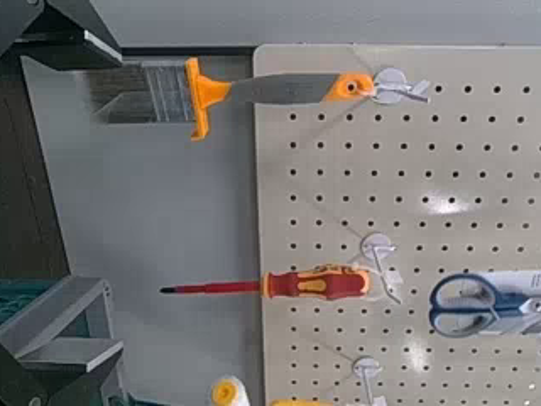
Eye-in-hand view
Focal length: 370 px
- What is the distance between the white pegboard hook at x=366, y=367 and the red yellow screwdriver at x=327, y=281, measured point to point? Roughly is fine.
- 211 mm
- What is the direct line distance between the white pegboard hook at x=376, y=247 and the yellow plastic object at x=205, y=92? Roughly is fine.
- 247 mm
